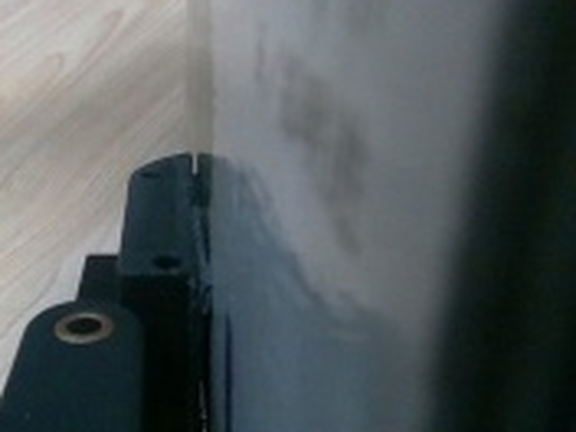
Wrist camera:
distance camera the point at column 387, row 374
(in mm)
50 millimetres
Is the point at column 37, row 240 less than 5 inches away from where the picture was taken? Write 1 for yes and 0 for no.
0
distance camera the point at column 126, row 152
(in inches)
11.0 inches
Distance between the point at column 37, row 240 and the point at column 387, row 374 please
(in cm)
21.6 centimetres
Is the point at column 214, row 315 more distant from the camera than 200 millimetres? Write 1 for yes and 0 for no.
0
